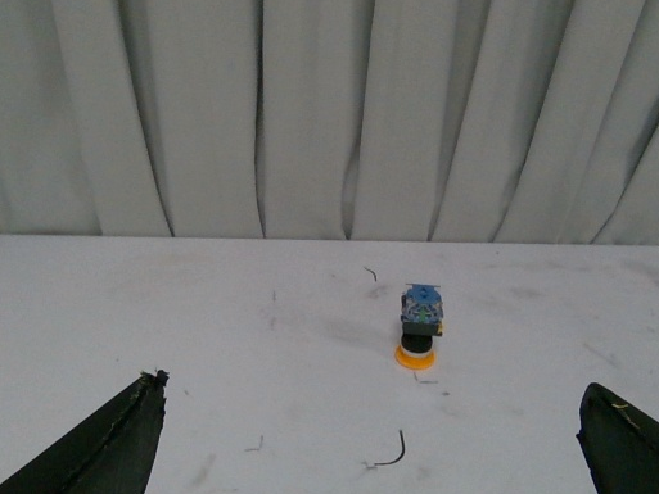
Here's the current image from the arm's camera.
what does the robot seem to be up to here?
probably reaching to pick up a small part

how far away is the spot at (419, 331) from the camera in this shot
Give it in mm.
Roughly 460 millimeters from the viewpoint.

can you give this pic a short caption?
gripper facing a small part on a scuffed table

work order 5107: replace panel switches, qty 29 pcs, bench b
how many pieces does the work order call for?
it calls for 29 pcs.

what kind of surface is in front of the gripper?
it's a flat white tabletop with some scuffs and dark marks on it.

